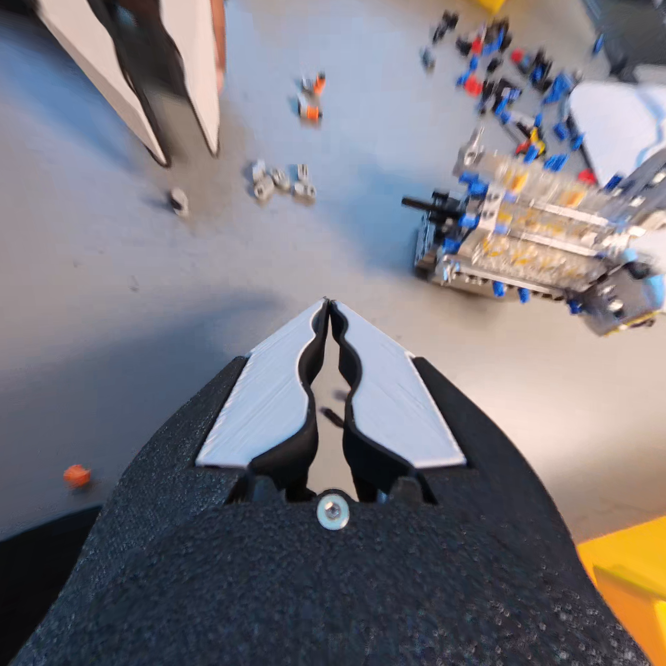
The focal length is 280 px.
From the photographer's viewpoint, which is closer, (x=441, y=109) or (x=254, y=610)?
(x=254, y=610)

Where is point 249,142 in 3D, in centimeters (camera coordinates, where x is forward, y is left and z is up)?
(19.8, 5.9, 13.5)

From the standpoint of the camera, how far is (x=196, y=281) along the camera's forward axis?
0.563ft

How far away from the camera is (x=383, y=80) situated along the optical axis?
0.23m

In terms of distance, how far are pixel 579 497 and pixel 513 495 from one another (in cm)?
18.6

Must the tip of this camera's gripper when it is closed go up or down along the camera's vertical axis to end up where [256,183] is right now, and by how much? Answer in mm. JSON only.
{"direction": "up", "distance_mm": 88}

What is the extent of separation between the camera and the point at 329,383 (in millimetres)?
171

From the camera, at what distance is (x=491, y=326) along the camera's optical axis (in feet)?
0.65

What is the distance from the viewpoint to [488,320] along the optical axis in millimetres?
199

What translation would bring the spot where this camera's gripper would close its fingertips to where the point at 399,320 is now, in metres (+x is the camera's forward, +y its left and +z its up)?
(0.035, -0.044, -0.006)

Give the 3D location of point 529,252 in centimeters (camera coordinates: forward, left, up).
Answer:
(14.4, -10.1, 4.1)

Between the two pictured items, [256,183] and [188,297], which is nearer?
[188,297]

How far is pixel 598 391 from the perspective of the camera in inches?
7.87

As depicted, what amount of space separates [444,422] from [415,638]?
0.04 metres

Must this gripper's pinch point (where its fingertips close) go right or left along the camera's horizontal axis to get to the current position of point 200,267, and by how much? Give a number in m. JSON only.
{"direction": "left", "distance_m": 0.082}

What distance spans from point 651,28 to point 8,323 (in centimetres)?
64.2

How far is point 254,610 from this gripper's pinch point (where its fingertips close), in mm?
125

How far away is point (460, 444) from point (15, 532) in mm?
202

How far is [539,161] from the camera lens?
0.24m

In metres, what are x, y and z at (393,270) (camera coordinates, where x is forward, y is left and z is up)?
(0.195, -0.042, 0.043)

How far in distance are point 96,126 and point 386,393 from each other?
0.25 m

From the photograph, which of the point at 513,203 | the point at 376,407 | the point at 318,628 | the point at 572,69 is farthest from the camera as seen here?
the point at 572,69

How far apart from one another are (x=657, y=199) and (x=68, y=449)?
12.46 inches

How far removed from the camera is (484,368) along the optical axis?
0.19 meters

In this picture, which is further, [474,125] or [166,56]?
[474,125]

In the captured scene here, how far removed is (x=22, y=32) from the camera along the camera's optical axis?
18.7cm

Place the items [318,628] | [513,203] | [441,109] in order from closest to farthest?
[318,628], [513,203], [441,109]
